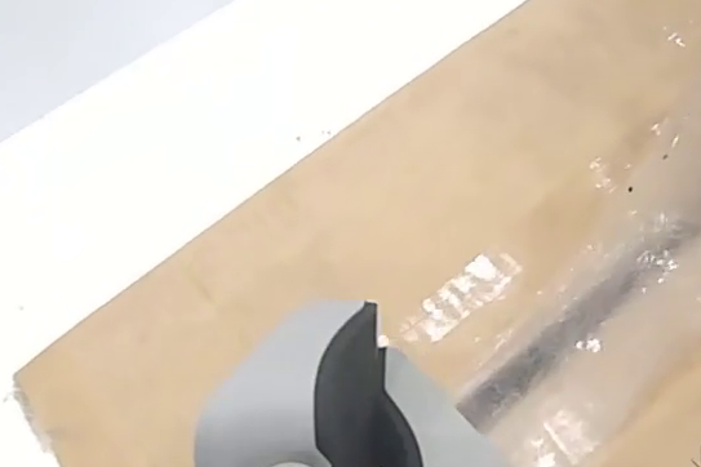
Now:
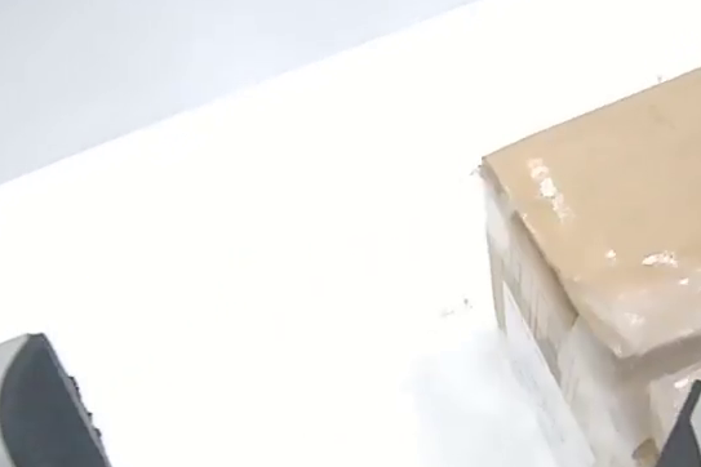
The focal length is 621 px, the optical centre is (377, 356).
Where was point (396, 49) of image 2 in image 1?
[20, 161]
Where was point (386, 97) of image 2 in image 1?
[19, 222]
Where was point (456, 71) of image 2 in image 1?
[90, 175]
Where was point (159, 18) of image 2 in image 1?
out of view
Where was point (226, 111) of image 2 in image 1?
out of view
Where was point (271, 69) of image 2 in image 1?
out of view
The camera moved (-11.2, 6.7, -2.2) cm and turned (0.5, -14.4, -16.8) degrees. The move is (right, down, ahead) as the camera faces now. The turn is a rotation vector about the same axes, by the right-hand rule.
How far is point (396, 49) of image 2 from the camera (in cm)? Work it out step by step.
Same point in image 1: (20, 161)
Lens distortion: too large to triangulate
Estimated depth ≈ 52.4 cm
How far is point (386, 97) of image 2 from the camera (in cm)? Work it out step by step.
Same point in image 1: (19, 222)
Lens distortion: too large to triangulate
Estimated depth ≈ 50.6 cm
